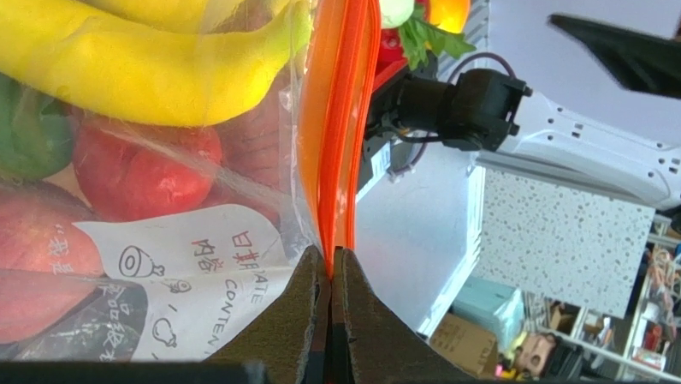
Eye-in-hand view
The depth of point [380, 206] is 73.8 cm.
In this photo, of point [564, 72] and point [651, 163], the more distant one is point [564, 72].
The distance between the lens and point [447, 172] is 91.9 cm.
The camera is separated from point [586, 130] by 59.7 cm.
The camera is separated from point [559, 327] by 404.7 cm.
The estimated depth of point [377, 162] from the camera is 68.9 cm.
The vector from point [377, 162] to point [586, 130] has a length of 23.8 cm.
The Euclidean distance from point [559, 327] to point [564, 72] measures 359.8 cm.
